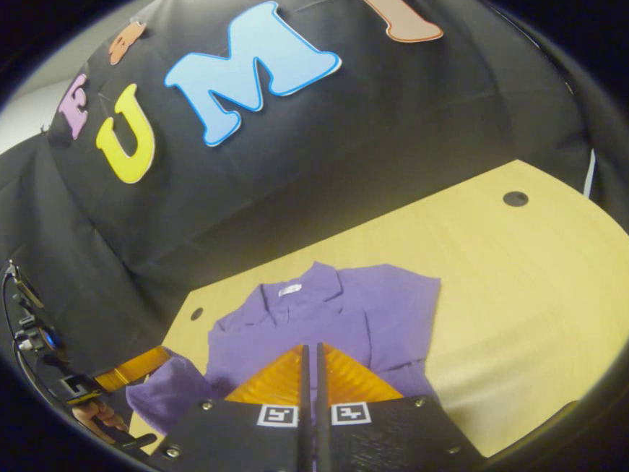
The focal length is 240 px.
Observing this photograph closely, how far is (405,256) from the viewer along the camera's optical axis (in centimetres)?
39.0

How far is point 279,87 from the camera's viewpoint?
0.35 m

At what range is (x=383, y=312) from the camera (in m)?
0.30

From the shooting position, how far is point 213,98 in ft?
1.24

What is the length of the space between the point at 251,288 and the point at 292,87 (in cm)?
51.8

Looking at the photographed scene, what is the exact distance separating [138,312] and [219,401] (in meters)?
1.06

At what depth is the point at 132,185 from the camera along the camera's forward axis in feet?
1.71

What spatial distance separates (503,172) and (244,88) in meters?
0.62

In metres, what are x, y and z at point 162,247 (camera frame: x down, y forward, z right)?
(0.041, 0.650, -0.505)

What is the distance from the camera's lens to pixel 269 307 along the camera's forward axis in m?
0.44

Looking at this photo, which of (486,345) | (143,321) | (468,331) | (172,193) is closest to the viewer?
(486,345)

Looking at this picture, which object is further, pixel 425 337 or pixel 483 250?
pixel 483 250

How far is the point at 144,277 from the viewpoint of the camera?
0.77m

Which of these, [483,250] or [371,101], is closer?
[483,250]

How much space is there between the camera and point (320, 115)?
0.39 metres

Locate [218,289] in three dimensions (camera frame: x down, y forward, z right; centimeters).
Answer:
(18.1, 63.9, -28.9)

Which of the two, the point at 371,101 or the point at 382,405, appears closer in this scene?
the point at 382,405

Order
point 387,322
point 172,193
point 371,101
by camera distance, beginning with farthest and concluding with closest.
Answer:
1. point 172,193
2. point 371,101
3. point 387,322

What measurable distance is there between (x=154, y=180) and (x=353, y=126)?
531mm

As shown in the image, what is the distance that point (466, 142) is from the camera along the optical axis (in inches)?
15.34

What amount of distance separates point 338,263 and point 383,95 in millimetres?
397

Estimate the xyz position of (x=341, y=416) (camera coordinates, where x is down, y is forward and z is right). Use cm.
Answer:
(7.4, 5.9, 1.0)

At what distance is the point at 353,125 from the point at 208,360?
1.947 feet
